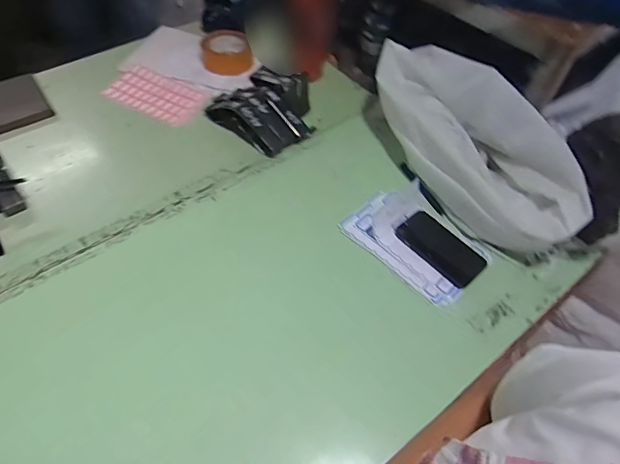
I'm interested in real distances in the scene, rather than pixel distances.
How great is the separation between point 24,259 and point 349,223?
0.534m

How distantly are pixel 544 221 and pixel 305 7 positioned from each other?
23.62 inches

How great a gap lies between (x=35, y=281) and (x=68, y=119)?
0.385 metres

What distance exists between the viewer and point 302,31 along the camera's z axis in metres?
0.907

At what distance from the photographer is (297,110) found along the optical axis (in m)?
0.855

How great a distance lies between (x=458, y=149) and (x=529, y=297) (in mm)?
258

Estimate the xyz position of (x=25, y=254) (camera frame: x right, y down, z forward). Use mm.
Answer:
(-464, 37, 693)

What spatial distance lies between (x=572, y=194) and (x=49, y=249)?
82.0cm

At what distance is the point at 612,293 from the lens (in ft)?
2.391

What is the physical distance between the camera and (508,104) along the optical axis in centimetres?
67.7

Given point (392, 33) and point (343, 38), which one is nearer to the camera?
point (392, 33)

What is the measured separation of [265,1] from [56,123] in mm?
668

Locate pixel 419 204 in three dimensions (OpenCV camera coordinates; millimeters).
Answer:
(202, -50, 781)

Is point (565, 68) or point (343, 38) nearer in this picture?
point (565, 68)

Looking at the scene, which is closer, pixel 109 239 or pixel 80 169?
pixel 109 239

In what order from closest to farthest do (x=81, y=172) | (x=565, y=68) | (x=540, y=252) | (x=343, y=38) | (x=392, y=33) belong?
(x=565, y=68)
(x=540, y=252)
(x=81, y=172)
(x=392, y=33)
(x=343, y=38)

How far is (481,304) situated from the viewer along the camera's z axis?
65.3 cm

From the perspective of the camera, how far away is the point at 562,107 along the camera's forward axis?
2.694 feet

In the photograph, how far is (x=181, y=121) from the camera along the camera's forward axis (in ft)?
2.900

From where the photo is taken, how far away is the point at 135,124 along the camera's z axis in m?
0.884

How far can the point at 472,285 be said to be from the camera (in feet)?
2.210

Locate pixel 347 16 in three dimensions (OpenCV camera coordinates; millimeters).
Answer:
(86, -498, 982)

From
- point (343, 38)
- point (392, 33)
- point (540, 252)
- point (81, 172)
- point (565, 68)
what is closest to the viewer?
point (565, 68)
